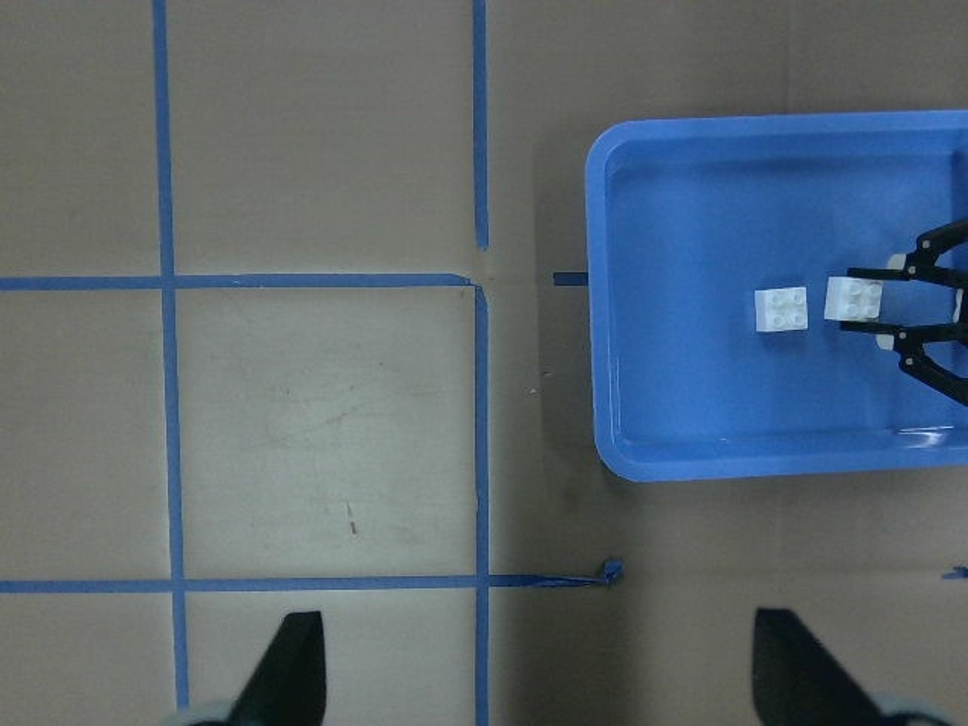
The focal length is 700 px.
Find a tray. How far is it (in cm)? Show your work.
Position in the image: (714, 210)
Edges: (775, 117), (787, 472)
Span in the image = sqrt((787 - 775)**2 + (472 - 117)**2) = 355 px
Real span ~ 26.2 cm
Distance from the camera = focal length * real span / span in the image = 700 * 26.2 / 355 = 51.7 cm
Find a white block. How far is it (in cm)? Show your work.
Position in the image: (781, 309)
Edges: (757, 311), (807, 308)
Span in the image = sqrt((807 - 757)**2 + (311 - 308)**2) = 50 px
Real span ~ 3.7 cm
Distance from the camera = focal length * real span / span in the image = 700 * 3.7 / 50 = 51.8 cm
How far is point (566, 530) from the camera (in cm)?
55.7
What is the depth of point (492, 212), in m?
0.540
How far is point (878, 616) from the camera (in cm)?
56.8
